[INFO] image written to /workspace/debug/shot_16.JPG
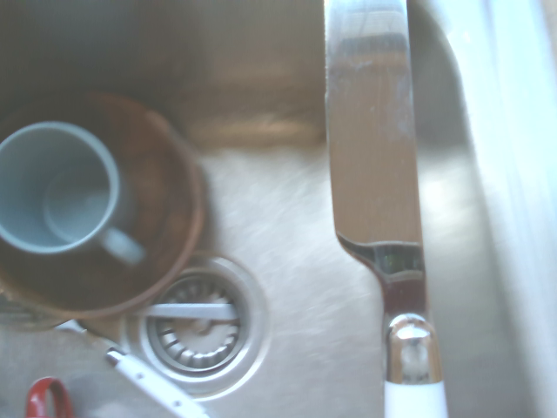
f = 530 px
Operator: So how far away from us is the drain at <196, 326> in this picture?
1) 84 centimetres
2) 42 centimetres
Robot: 2) 42 centimetres
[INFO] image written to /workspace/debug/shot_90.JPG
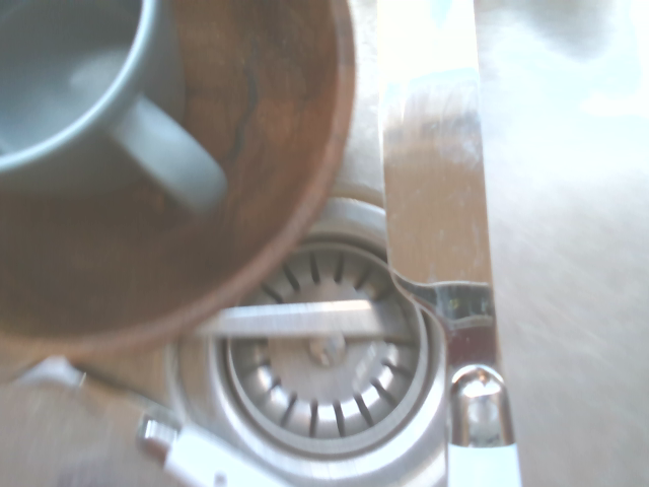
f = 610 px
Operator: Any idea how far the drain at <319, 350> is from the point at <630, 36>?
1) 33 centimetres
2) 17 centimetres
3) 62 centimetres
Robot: 2) 17 centimetres
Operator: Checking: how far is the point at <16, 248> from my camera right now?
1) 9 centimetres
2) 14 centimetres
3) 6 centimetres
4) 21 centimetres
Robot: 4) 21 centimetres
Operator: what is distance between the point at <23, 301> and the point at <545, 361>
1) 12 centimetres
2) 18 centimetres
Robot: 2) 18 centimetres
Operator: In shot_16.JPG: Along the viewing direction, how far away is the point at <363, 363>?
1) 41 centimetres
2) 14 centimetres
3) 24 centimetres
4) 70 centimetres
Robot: 1) 41 centimetres
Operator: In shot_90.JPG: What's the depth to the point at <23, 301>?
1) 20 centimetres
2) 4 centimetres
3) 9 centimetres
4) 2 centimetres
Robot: 1) 20 centimetres
